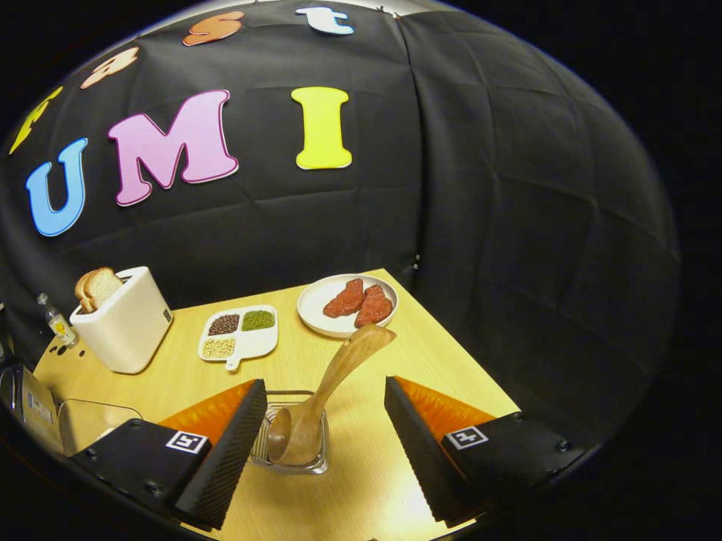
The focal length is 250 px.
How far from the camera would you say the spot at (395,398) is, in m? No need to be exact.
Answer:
Approx. 0.12 m
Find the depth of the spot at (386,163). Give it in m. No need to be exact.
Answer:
Approx. 0.74 m
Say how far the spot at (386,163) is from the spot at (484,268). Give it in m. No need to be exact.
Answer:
Approx. 0.51 m
